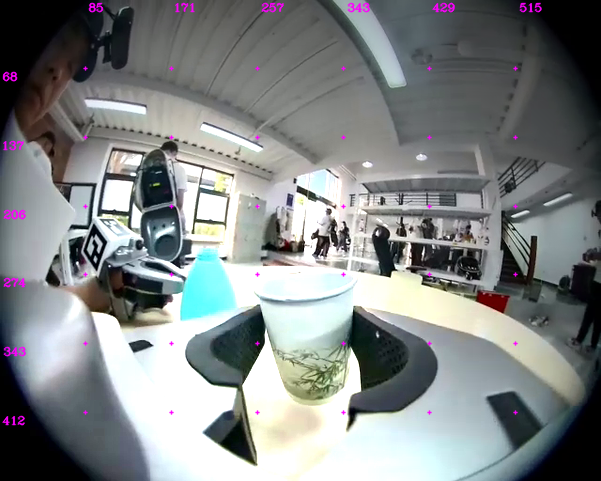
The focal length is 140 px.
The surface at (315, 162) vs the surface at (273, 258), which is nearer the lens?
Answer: surface at (315, 162)
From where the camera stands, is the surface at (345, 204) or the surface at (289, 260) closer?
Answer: surface at (289, 260)
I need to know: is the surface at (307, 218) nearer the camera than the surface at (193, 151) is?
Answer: No
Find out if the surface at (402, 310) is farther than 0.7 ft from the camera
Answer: Yes
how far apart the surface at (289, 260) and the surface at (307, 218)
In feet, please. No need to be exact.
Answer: 8
